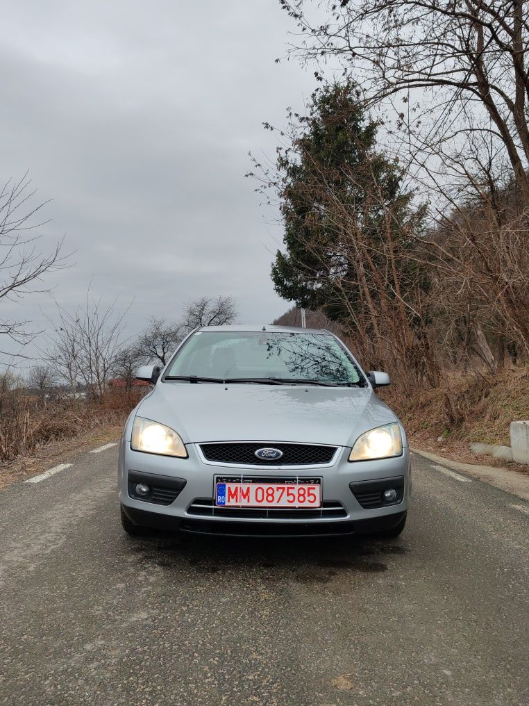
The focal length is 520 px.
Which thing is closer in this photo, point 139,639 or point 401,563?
point 139,639

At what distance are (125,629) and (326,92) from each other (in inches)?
384

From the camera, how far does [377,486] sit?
2705mm

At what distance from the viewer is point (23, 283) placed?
22.9ft

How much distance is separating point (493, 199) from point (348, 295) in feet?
16.4

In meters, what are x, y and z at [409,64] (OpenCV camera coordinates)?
(2.37, -4.69, 8.50)

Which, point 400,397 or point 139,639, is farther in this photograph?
point 400,397

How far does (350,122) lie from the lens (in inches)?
415

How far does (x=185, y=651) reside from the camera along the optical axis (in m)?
1.93

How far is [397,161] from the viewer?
30.7 feet

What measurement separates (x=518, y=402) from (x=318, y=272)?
7440mm

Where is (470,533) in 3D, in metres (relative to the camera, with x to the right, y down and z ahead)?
(1.37, 1.20, 3.48)

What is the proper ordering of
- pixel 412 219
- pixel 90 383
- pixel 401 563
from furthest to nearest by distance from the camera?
pixel 90 383
pixel 412 219
pixel 401 563

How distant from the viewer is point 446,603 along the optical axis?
2.39 meters

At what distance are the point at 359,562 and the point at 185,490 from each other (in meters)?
1.07

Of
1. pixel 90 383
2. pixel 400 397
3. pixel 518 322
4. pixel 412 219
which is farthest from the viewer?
pixel 90 383

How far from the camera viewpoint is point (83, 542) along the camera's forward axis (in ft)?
10.3

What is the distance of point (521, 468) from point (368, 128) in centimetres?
765

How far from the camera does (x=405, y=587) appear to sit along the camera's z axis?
255 centimetres

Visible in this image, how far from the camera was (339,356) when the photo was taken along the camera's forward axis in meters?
4.22

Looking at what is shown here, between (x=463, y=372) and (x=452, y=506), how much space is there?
6.72 m

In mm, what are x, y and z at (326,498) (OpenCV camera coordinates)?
(308, 721, 2586)

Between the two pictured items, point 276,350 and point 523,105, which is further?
point 523,105
